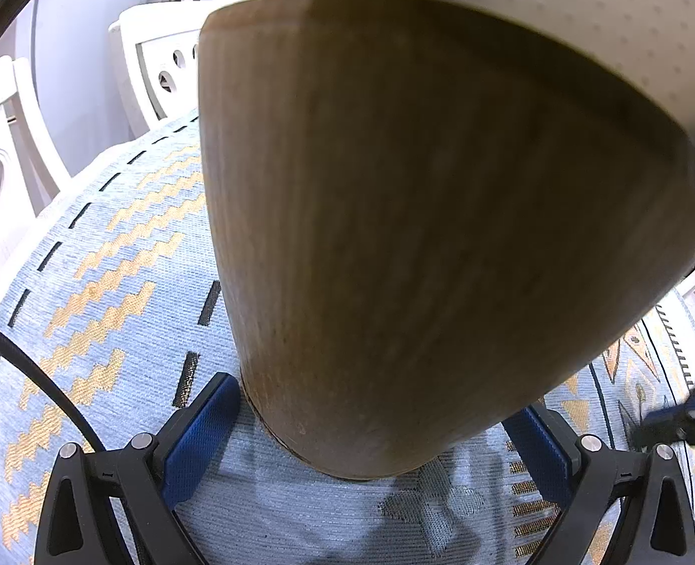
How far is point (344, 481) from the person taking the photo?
0.10m

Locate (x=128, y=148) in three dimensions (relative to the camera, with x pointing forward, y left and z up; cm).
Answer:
(20.9, 20.3, 12.3)

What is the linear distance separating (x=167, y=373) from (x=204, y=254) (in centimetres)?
6.9

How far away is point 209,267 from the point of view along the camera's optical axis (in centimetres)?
14.7

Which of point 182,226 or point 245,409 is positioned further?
point 182,226

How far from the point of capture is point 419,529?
0.279 ft

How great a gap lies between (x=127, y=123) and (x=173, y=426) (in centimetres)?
43.7

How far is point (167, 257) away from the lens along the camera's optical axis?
0.14m

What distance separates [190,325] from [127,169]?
16.3 centimetres

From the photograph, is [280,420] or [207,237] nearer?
[280,420]

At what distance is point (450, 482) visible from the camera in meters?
0.10

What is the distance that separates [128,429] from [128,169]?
19.8 centimetres

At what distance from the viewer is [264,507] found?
83 mm

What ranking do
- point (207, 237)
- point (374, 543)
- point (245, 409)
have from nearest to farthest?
point (374, 543) → point (245, 409) → point (207, 237)

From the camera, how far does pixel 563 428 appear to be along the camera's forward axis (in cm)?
6.5

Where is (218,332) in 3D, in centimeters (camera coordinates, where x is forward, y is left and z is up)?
(12.6, 5.7, -2.2)

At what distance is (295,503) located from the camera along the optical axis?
8.7cm

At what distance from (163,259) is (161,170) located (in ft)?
0.32

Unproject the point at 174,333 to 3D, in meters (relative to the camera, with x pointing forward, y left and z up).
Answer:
(0.120, 0.077, -0.022)

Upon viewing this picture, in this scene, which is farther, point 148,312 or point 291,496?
point 148,312

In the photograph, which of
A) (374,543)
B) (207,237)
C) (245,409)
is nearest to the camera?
(374,543)

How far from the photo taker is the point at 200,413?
0.08 meters
